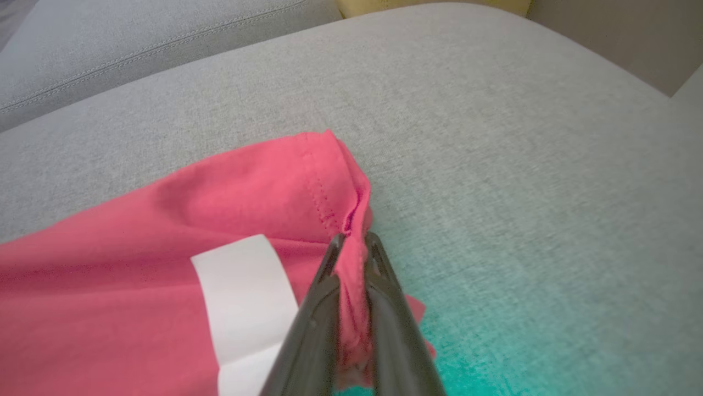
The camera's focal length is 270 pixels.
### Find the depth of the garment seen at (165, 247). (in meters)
0.100 m.

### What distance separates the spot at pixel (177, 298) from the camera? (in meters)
Approximately 0.095 m.

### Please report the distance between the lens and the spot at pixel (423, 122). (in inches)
Looks like 5.9 in.

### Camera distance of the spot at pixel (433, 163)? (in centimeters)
The spot at pixel (433, 163) sits about 13.2 cm away.

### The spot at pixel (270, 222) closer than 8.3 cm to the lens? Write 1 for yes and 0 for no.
0

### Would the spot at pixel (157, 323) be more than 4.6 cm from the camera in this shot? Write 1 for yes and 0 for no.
1

